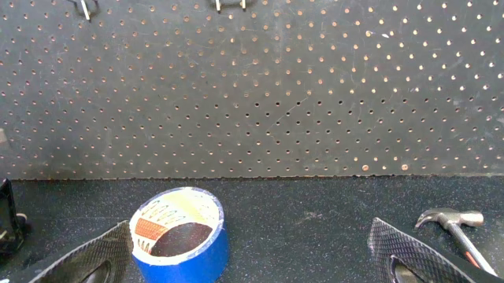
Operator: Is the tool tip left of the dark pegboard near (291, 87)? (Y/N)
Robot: Y
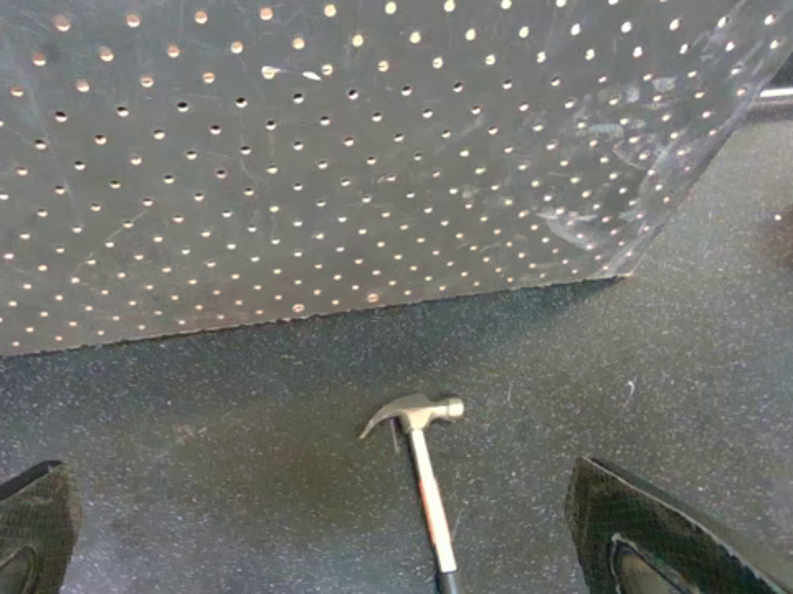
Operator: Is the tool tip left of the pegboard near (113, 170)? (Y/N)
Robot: N
